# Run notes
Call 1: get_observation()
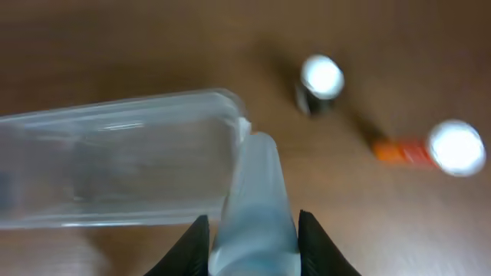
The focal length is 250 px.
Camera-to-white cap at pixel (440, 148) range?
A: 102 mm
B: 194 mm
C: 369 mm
B: 194 mm
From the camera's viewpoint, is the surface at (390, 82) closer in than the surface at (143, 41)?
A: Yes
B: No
A: Yes
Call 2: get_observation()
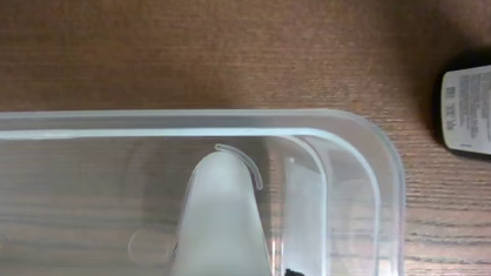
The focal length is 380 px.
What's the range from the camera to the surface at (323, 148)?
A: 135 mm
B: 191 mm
B: 191 mm
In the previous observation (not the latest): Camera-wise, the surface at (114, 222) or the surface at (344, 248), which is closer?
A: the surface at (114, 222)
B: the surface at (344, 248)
B: the surface at (344, 248)
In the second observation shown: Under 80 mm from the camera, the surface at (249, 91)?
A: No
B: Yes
A: No
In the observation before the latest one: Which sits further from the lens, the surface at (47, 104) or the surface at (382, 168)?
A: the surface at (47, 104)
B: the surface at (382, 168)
A: the surface at (47, 104)
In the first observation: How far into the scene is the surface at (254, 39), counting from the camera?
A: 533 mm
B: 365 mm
B: 365 mm
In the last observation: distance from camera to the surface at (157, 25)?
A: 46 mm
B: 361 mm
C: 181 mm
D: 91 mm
C: 181 mm
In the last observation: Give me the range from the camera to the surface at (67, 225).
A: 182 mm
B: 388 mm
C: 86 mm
A: 182 mm
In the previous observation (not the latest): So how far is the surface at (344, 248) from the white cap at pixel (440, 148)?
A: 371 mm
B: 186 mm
B: 186 mm
